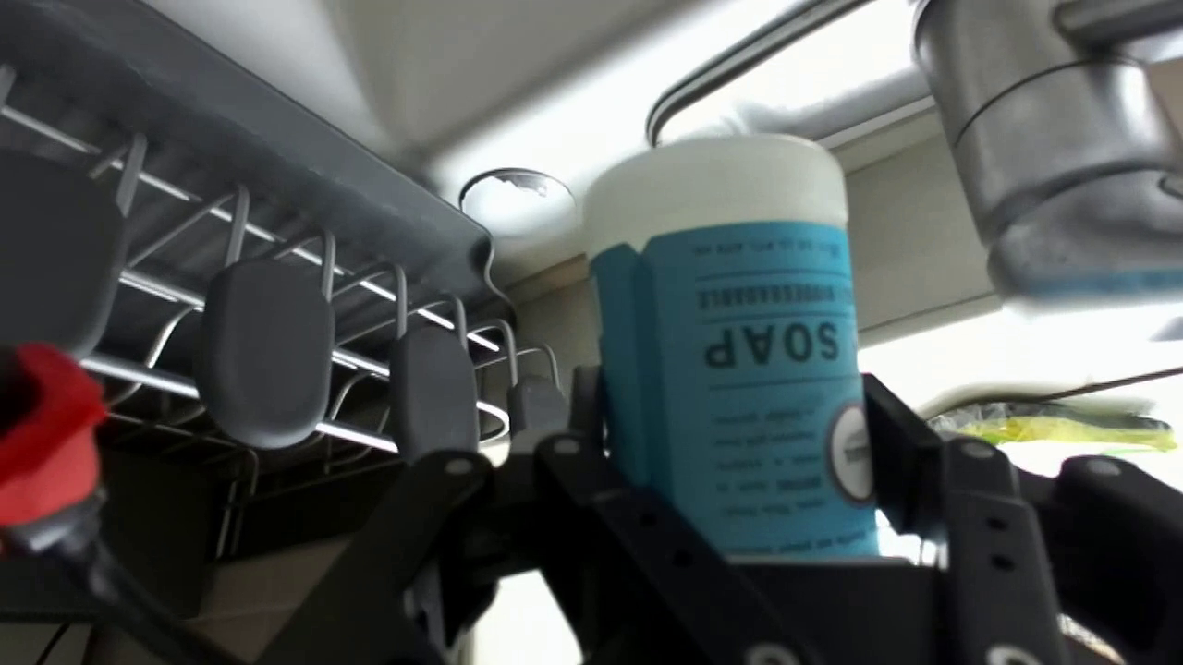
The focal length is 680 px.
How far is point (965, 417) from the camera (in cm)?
31.9
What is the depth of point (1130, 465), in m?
0.117
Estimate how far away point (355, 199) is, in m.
0.272
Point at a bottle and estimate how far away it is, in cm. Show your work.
Position in the image: (738, 313)
Endpoints: (603, 365), (857, 342)
Size in the image = √((857 − 603)² + (365 − 342)²) = 255 px
True size ≈ 5.4 cm
Depth = focal length × true size ÷ size in the image = 680 × 5.4 ÷ 255 = 14.4 cm
